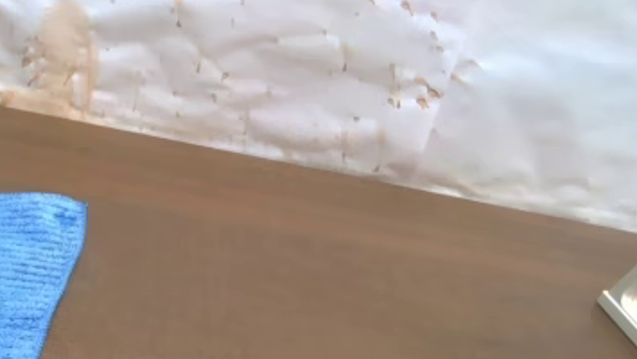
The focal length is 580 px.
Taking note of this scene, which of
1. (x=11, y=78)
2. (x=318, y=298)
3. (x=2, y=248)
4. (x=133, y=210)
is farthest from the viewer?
(x=11, y=78)

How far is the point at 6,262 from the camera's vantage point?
1.161 feet

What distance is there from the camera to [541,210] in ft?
2.43

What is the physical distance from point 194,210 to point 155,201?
0.04 metres

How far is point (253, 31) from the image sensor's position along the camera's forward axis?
0.59 m

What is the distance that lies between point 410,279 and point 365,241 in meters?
0.06

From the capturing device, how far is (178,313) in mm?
369

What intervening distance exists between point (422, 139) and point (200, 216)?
292 mm

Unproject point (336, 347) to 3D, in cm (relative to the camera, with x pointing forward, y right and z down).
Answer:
(39.1, 1.1, 11.3)

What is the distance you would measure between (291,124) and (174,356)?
0.35 meters

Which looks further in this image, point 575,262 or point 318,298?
point 575,262

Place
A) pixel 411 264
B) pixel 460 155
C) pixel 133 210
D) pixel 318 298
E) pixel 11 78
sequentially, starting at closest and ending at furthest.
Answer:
pixel 318 298, pixel 133 210, pixel 411 264, pixel 11 78, pixel 460 155

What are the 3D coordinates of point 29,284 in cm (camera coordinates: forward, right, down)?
(34.4, -18.3, 6.6)

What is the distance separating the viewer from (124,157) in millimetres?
542

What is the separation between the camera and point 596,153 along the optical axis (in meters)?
0.72

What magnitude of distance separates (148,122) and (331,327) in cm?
32.3

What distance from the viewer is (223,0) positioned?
57.7cm

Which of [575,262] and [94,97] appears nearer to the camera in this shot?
[94,97]

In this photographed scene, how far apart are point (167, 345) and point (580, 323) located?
1.185ft

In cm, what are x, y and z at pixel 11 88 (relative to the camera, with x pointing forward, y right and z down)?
(56.9, -31.7, -9.5)

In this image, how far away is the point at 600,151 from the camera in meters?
0.72

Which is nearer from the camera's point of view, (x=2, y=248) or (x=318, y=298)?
(x=2, y=248)

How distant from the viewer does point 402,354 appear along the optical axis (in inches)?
16.05
